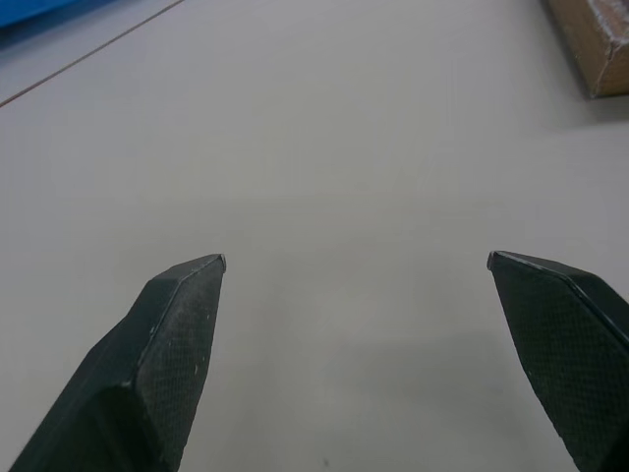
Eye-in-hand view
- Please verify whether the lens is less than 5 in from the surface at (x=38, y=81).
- no
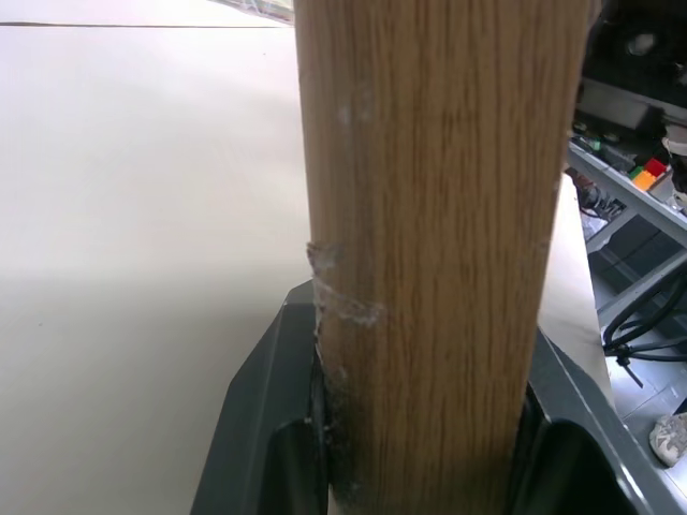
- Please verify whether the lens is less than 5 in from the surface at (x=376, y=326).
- yes
